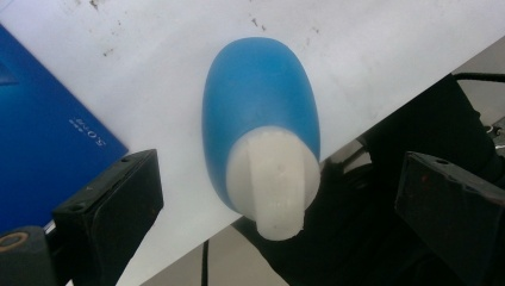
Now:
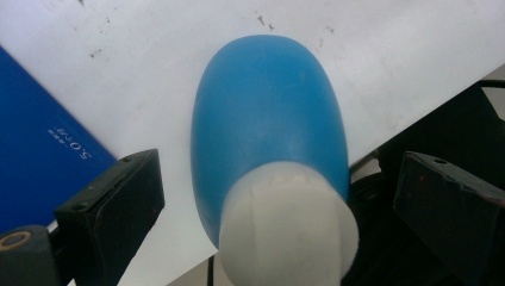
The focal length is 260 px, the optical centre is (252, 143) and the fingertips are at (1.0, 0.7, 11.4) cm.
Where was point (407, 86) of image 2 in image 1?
[386, 79]
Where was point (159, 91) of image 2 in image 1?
[164, 85]
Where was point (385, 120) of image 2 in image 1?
[366, 110]
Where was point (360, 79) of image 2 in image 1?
[343, 73]
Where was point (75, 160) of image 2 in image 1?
[92, 146]
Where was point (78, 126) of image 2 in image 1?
[92, 118]
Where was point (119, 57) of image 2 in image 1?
[129, 56]
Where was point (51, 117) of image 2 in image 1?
[70, 109]
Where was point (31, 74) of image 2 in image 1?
[50, 71]
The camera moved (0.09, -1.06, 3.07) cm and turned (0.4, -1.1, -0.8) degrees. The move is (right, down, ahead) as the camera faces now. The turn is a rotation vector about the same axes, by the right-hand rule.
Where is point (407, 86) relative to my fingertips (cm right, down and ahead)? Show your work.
Match in image 1: (386, 79)
Lens distortion: small, but there's too little parallax to triangulate reliably
Depth by eye ~ 26.6 cm
Right of the camera ~ 16.1 cm
Down from the camera ~ -5.9 cm
From the fingertips = (right, down, depth) - fingertips = (16.1, -5.9, 26.6) - (1.0, 0.7, 11.4) = (15.1, -6.6, 15.2) cm
Is that point where the fingertips would close? no
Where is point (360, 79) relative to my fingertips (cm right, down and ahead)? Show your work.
Match in image 1: (343, 73)
Lens distortion: small
Without the rotation = (343, 73) rotated by (-0.4, 1.1, 0.8) degrees = (349, 76)
Parallax in x = 349 - 360 = -11 px
Pixels from centre = 349 - 252 = 97 px
Depth = (focal length * move right - pixels from centre * move ahead) / parallax = (260 * 0.09 - 97 * 3.07) / (-11) = (23.4 - 297.79) / (-11) = -274.39 / (-11) = 24.9 cm
Right of the camera = (x - centre x) * depth / focal length = (360 - 252) * 24.9 / 260 = 10.3 cm
Down from the camera = (y - centre y) * depth / focal length = (79 - 143) * 24.9 / 260 = -6.1 cm
From the fingertips = (right, down, depth) - fingertips = (10.3, -6.1, 24.9) - (1.0, 0.7, 11.4) = (9.3, -6.8, 13.5) cm
Is that point where the fingertips would close? no
